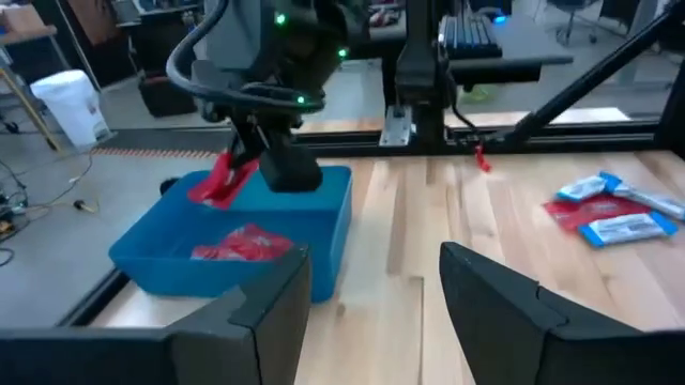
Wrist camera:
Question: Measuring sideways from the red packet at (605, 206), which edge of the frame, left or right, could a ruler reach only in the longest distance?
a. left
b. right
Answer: a.

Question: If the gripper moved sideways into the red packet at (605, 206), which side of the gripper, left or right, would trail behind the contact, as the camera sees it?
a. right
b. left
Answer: b.

